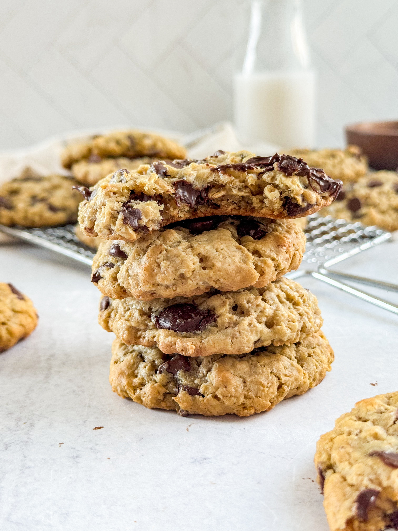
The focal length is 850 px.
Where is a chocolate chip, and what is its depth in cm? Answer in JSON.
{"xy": [184, 318], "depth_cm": 27.6}
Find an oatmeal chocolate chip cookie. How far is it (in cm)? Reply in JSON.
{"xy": [204, 193], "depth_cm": 26.8}
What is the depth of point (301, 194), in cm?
26.6
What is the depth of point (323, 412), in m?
0.283
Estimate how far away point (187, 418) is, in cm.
28.2
